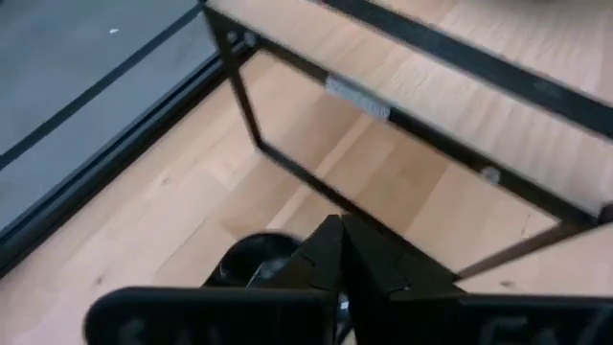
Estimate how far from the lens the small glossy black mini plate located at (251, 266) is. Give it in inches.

Depth: 7.9 inches.

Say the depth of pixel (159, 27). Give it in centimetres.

Somewhere near 159.1 centimetres.

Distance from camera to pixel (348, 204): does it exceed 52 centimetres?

no

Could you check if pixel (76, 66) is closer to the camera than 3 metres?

yes

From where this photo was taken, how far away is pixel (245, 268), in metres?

0.200 metres or so.

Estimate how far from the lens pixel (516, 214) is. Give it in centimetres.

It's about 25.3 centimetres away.

